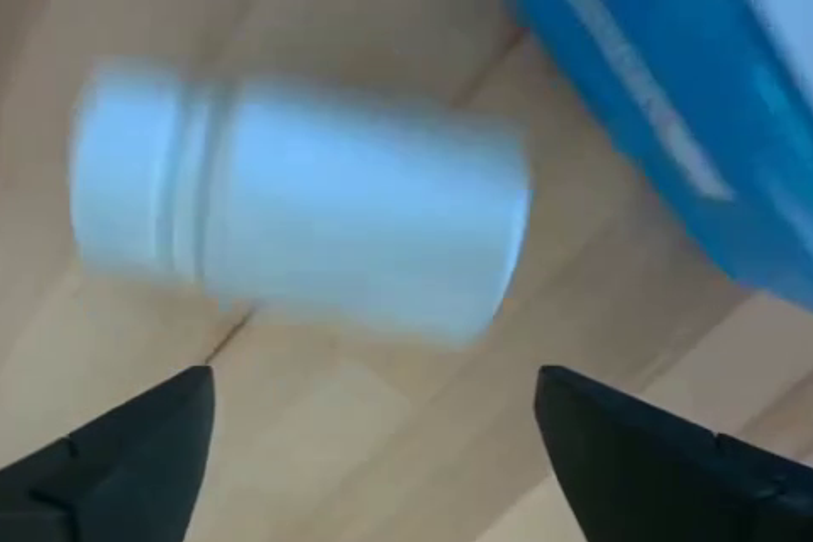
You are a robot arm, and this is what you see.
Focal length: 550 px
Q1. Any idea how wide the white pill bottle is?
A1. Approximately 6.6 cm.

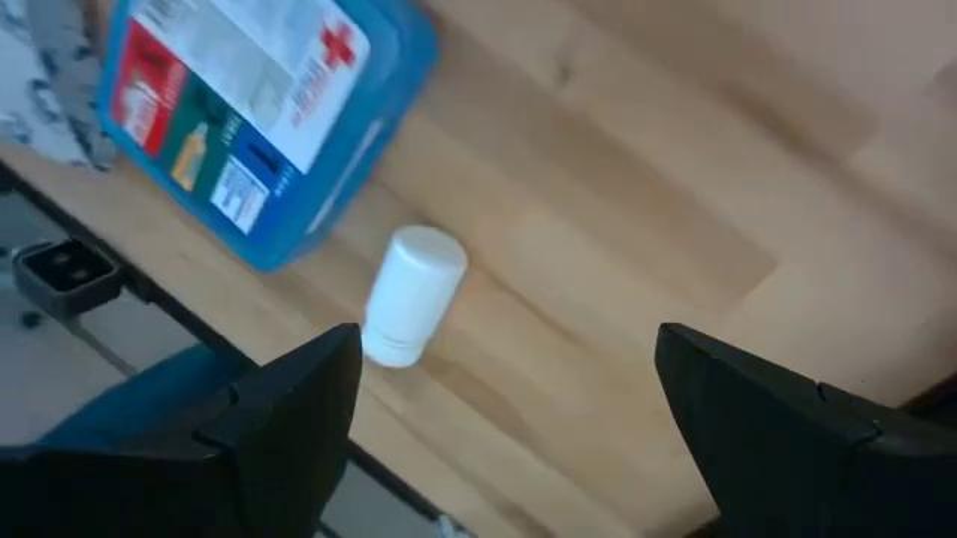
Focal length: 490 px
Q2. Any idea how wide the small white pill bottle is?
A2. Approximately 4.0 cm.

